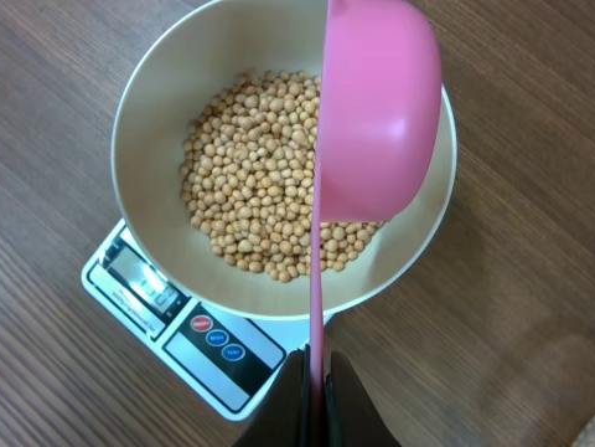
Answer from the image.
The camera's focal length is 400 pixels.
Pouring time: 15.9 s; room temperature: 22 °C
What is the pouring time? The pouring time is 15.9 s.
So is the pink scoop seen at (378, 113) further from the camera than 67 millimetres, would you say? Answer yes or no. yes
i need the depth for the surface at (60, 184)
A rough figure will do. Write numbers in words. three hundred nine millimetres
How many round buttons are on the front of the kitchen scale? Three buttons
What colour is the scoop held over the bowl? The scoop is pink.
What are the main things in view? A scoop, a bowl of dried beans, a digital scale, a wooden surface and dark gripper fingers
I'd like to know which is nearer the camera: the surface at (42, 333) or the surface at (346, 270). the surface at (346, 270)
